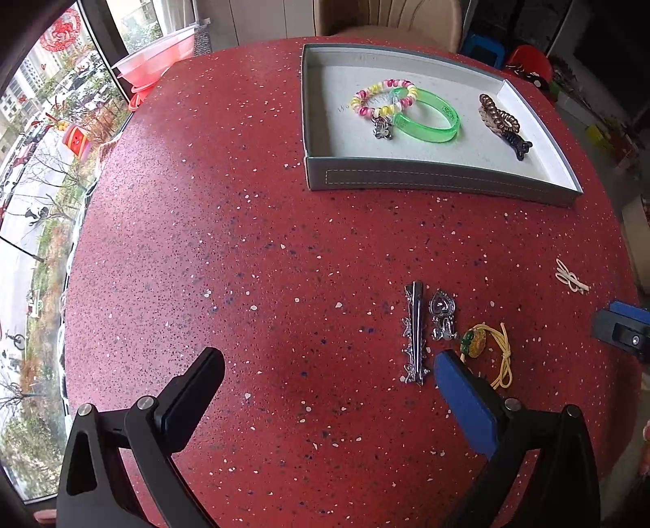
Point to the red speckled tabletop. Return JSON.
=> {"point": [244, 243]}
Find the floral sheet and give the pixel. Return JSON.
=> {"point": null}
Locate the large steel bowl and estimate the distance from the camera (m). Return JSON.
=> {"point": null, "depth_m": null}
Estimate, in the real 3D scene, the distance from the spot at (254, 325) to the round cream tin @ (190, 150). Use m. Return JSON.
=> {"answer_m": null}
